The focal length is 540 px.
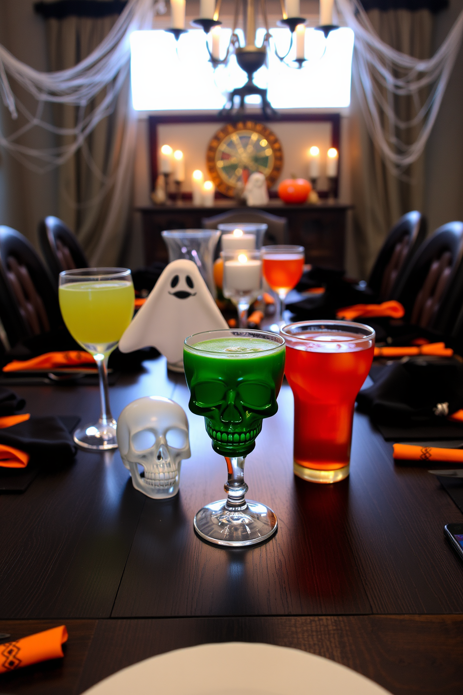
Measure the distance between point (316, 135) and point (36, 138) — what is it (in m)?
2.36

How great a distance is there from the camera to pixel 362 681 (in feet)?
1.10

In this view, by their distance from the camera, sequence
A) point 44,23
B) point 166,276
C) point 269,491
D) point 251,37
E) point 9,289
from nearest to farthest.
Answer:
point 269,491, point 166,276, point 9,289, point 251,37, point 44,23

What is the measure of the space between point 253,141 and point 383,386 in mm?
4155

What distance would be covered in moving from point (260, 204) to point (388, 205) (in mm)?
1118

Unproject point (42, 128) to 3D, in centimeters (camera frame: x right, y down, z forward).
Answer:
(-159, -184, 454)

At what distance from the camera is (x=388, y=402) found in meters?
0.82

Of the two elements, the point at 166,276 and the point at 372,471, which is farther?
the point at 166,276

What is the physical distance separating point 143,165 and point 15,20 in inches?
57.2

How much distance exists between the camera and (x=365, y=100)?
4369 mm

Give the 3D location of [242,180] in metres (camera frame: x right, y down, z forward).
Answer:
(0.09, -1.37, 4.45)

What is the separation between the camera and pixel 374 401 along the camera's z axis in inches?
32.4

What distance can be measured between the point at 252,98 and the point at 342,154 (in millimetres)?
1239

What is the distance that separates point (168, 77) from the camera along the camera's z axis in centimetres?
449

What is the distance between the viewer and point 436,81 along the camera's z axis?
4378 millimetres

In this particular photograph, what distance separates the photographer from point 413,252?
1.93 meters

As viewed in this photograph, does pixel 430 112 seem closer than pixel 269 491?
No

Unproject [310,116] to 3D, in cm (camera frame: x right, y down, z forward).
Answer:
(67, -195, 457)

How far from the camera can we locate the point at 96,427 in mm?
795

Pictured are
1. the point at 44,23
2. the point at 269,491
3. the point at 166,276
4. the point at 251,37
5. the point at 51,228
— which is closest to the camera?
the point at 269,491

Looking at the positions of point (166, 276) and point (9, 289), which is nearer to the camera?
point (166, 276)

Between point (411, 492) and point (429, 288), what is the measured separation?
47.5 inches

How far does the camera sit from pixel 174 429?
0.62 metres
